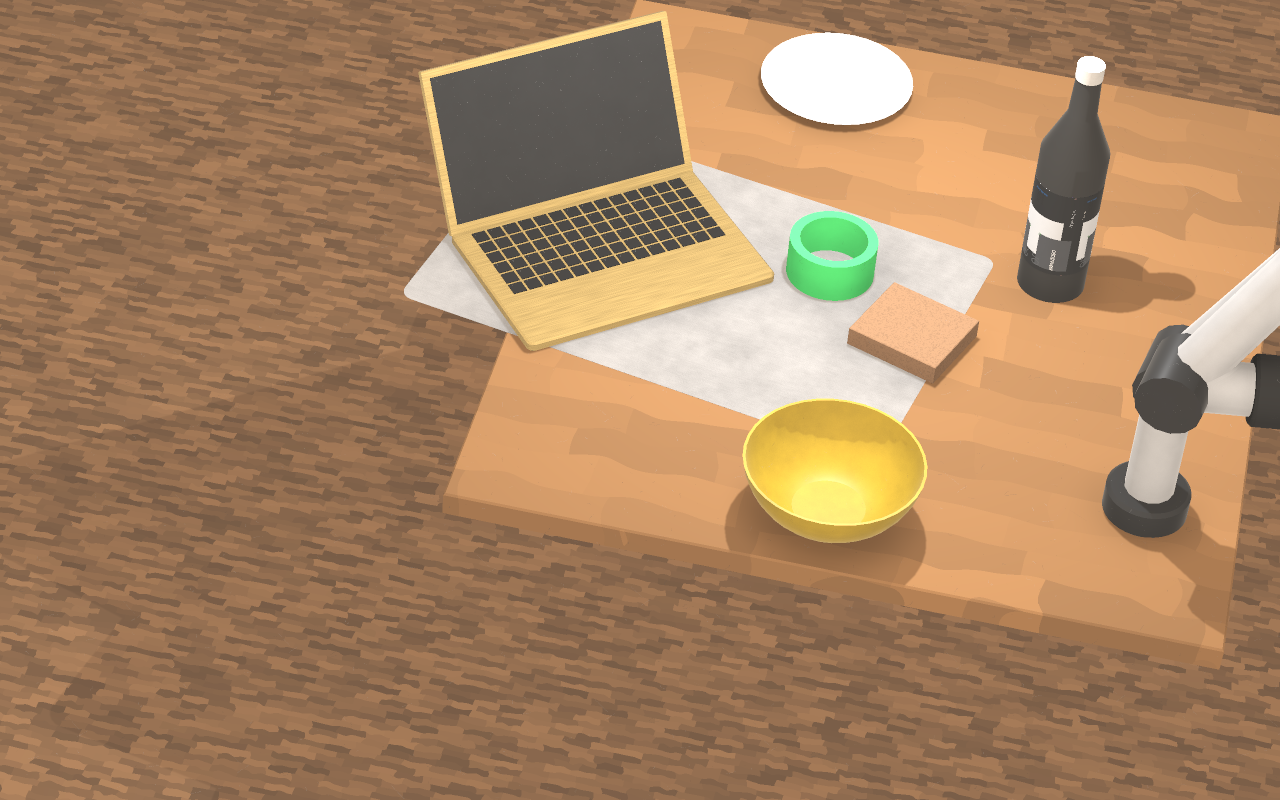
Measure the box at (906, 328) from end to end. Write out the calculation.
Actual size ≈ 11.5 cm
Opposite edges: (866, 310), (959, 353)
Size in pixels = √((959 − 866)² + (353 − 310)²) = 102 px
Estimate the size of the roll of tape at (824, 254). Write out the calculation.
Actual size ≈ 9.7 cm
Opposite edges: (788, 249), (875, 262)
Size in pixels = √((875 − 788)² + (262 − 249)²) = 88 px
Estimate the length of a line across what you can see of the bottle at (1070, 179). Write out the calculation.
Actual size ≈ 7.4 cm
Opposite edges: (1036, 173), (1104, 185)
Size in pixels = √((1104 − 1036)² + (185 − 173)²) = 69 px
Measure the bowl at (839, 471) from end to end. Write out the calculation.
Actual size ≈ 18.5 cm
Opposite edges: (745, 471), (926, 471)
Size in pixels = 926 − 745 = 181 px
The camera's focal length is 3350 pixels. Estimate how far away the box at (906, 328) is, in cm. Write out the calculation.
Depth = focal length × actual size / size in pixels = 3350 × 11.5 / 102 = 377.7 cm
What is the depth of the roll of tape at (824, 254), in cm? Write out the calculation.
Depth = focal length × actual size / size in pixels = 3350 × 9.7 / 88 = 369.3 cm
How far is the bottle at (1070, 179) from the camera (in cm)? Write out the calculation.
Depth = focal length × actual size / size in pixels = 3350 × 7.4 / 69 = 359.3 cm
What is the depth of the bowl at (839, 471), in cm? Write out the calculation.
Depth = focal length × actual size / size in pixels = 3350 × 18.5 / 181 = 342.4 cm
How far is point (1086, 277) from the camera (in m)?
3.77
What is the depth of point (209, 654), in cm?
413.6
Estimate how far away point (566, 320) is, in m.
3.64
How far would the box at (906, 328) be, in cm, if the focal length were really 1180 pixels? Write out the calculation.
Depth = focal length × actual size / size in pixels = 1180 × 11.5 / 102 = 133.0 cm
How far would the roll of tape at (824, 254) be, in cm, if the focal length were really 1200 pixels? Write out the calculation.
Depth = focal length × actual size / size in pixels = 1200 × 9.7 / 88 = 132.3 cm
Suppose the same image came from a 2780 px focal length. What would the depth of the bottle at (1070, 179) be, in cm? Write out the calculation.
Depth = focal length × actual size / size in pixels = 2780 × 7.4 / 69 = 298.1 cm
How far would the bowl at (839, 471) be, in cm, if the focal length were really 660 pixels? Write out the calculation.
Depth = focal length × actual size / size in pixels = 660 × 18.5 / 181 = 67.5 cm
